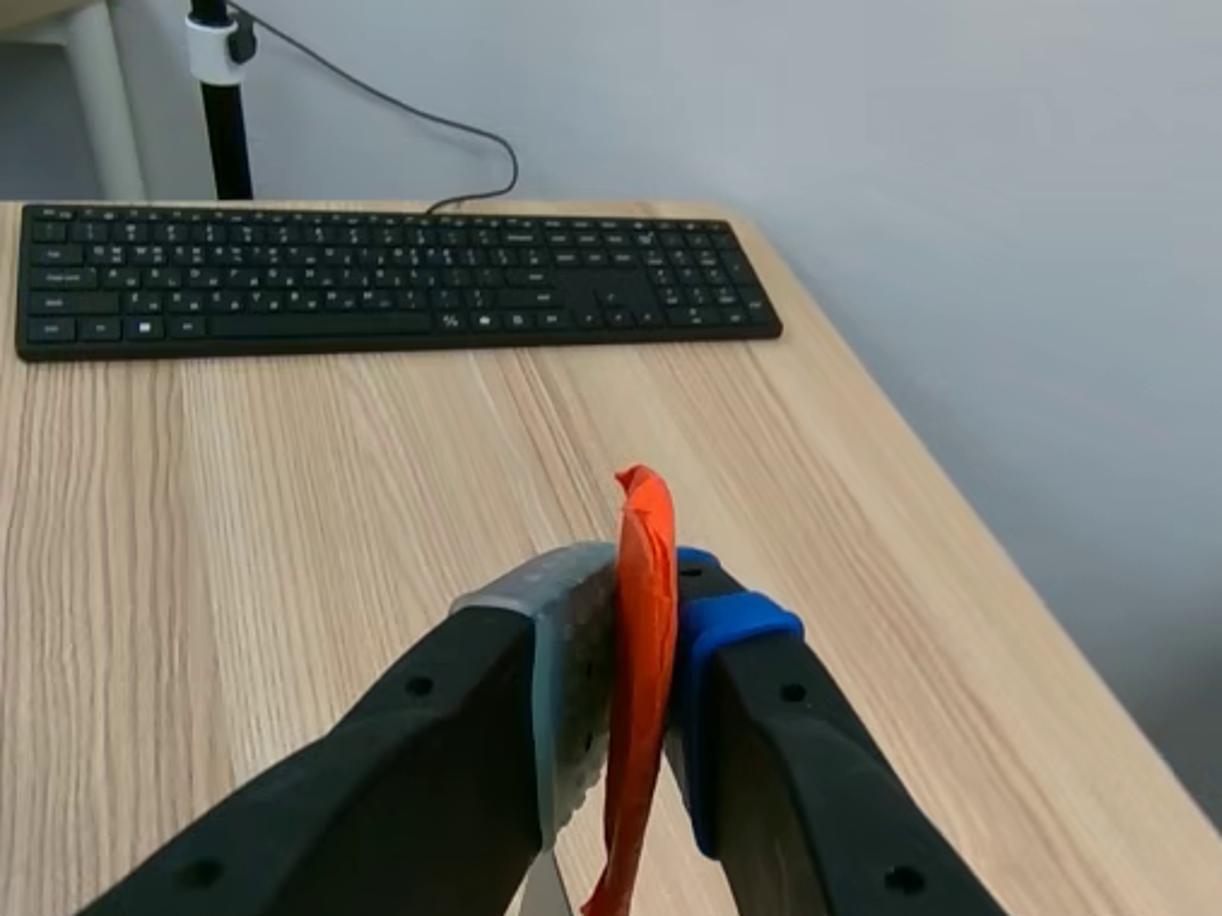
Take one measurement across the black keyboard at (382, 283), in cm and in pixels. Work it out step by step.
Actual size ≈ 40.6 cm
Edge pixels: (20, 283), (758, 283)
Size in the image = 758 − 20 = 738 px
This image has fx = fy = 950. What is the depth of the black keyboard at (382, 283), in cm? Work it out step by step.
Depth = focal length × actual size ÷ size in the image = 950 × 40.6 ÷ 738 = 52.3 cm
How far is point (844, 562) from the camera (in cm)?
49.1
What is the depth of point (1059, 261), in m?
0.66
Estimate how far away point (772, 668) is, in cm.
9.5
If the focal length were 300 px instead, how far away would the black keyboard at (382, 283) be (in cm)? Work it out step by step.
Depth = focal length × actual size ÷ size in the image = 300 × 40.6 ÷ 738 = 16.5 cm
